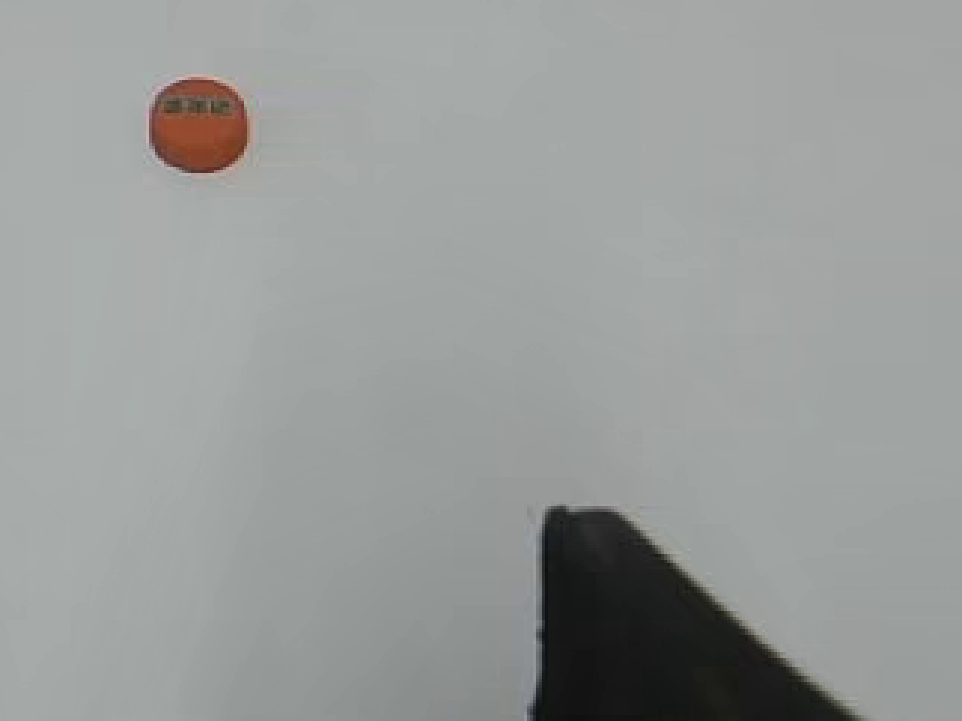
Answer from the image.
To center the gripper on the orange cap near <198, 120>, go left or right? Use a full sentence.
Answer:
To grasp the orange cap near <198, 120>, the jaws have to slide left.
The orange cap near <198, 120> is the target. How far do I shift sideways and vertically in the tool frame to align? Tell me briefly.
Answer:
The gripper should go 1.1 cm left and 5.0 cm down.
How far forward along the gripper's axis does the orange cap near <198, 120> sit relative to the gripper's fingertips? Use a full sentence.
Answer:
Counting only the direction the gripper points, the orange cap near <198, 120> is ahead of the jaw tips by 31.8 cm.
